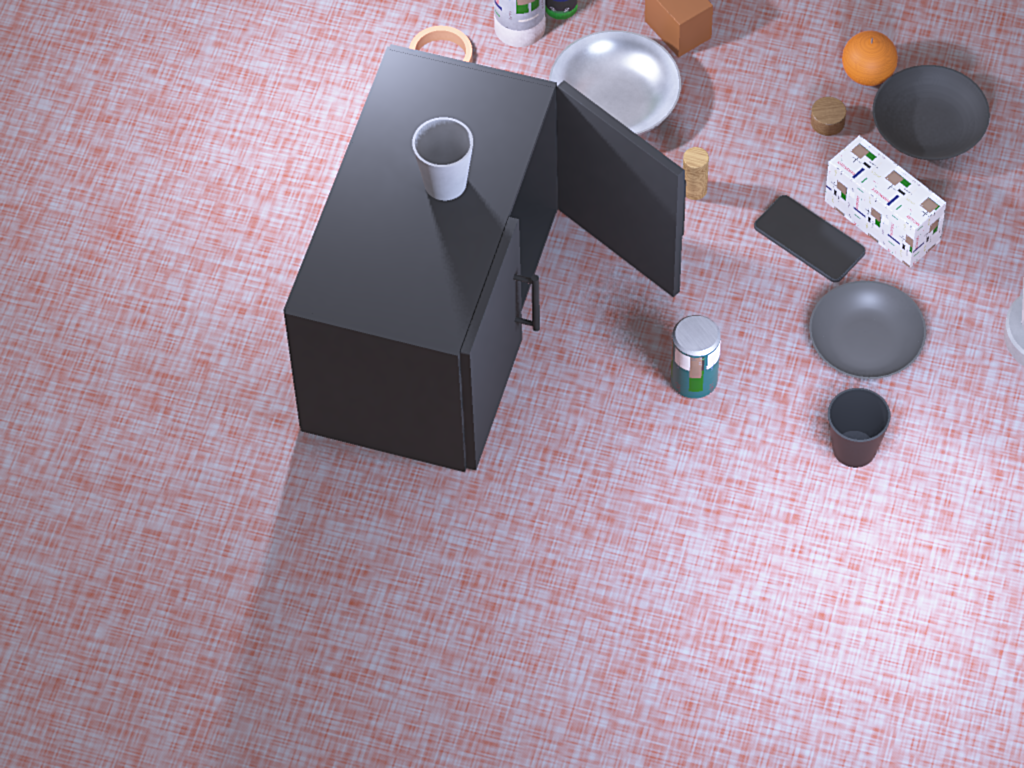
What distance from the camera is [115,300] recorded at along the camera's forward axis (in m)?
4.932

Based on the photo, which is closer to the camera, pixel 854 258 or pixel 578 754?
pixel 578 754

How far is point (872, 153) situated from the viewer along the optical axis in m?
4.919

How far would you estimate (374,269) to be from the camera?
4587 millimetres

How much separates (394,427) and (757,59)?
2.808 feet

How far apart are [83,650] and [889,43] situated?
147.4cm

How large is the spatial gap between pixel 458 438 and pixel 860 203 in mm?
694

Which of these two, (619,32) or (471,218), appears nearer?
(471,218)

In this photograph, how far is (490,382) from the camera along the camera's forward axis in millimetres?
4713

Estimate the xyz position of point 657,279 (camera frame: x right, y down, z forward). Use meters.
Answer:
(0.206, -0.148, 4.911)

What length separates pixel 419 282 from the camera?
457.5 centimetres

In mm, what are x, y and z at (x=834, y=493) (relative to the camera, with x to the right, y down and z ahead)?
(442, 150, 4746)

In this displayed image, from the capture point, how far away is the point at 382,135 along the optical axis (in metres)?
4.700

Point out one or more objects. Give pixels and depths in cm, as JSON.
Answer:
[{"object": "cylinder", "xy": [696, 172], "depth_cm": 494.3}]

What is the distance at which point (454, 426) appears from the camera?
4.674 meters

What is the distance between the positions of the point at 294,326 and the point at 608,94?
30.05 inches

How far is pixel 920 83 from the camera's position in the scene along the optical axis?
508.3 centimetres
